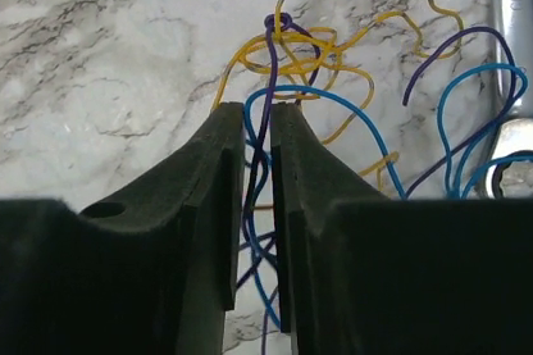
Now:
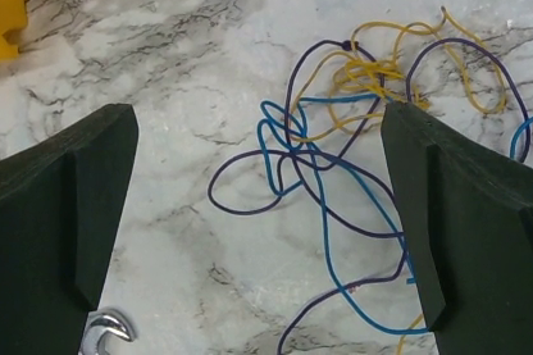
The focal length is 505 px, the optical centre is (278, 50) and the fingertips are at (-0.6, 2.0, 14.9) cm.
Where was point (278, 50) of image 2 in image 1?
[175, 25]
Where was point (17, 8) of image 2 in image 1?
out of view
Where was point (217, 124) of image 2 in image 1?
[122, 117]
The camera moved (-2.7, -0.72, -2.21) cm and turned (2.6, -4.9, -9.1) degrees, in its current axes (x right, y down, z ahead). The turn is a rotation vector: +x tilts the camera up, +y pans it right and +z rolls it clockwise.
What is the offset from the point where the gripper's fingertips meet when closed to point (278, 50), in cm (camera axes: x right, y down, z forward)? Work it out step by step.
Same point in image 1: (175, 25)
Lens distortion: small
Without the rotation = (175, 25) rotated by (-2.6, 4.9, 9.1) degrees = (223, 36)
Parallax in x = 223 - 278 = -55 px
Pixels from centre = 223 - 278 = -55 px
Depth = (focal length * move right - pixels from centre * move ahead) / parallax = (505 * (-2.7) - (-55) * (-2.21)) / (-55) = (-1363.5 - 121.55) / (-55) = -1485.05 / (-55) = 27.0 cm
Right of the camera = (x - centre x) * depth / focal length = (278 - 278) * 27.0 / 505 = 0.0 cm
Down from the camera = (y - centre y) * depth / focal length = (50 - 50) * 27.0 / 505 = 0.0 cm
Offset = (right, down, depth) - fingertips = (0.0, 0.0, 27.0) - (-0.6, 2.0, 14.9) = (0.6, -2.0, 12.1) cm
Between the fingers? no
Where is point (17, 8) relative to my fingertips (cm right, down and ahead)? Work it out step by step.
Same point in image 1: out of view, so can't triangulate
Depth ≈ 29.9 cm
Right of the camera = (x - centre x) * depth / focal length = (17 - 278) * 29.9 / 505 = -15.5 cm
Down from the camera = (y - centre y) * depth / focal length = (8 - 50) * 29.9 / 505 = -2.5 cm
Offset = (right, down, depth) - fingertips = (-15.5, -2.5, 29.9) - (-0.6, 2.0, 14.9) = (-14.9, -4.5, 15.0) cm
Between the fingers? no
